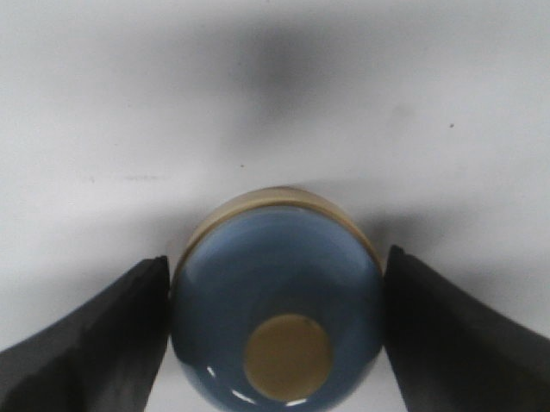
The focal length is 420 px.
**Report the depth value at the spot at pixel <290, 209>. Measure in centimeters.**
Close to 10.9 centimeters.

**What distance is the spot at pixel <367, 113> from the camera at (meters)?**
It's 0.131 meters away.

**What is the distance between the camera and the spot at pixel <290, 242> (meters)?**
That's 0.099 meters.

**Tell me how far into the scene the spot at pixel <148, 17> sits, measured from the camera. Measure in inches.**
Estimated at 4.8 inches.

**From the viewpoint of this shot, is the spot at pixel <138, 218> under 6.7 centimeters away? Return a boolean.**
false

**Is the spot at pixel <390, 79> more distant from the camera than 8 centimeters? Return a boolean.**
true

